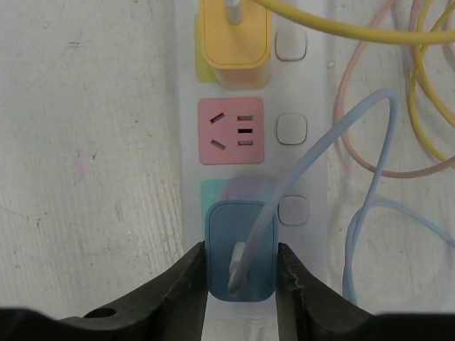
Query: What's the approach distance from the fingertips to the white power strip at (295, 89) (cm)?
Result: 8.7 centimetres more.
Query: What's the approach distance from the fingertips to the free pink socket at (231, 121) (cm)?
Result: 6.9 centimetres more.
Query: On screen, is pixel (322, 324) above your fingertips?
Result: No.
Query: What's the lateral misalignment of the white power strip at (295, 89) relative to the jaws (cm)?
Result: Approximately 2.6 centimetres right.
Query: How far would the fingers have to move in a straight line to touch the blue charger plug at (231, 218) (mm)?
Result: It's 23 millimetres.
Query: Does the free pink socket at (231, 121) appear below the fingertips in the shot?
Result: No.
